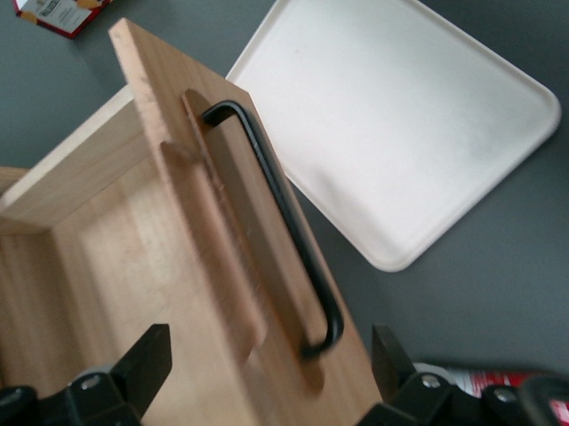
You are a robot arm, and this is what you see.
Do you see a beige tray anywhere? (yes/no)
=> yes
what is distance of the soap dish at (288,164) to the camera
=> I can't tell, because I don't see any soap dish.
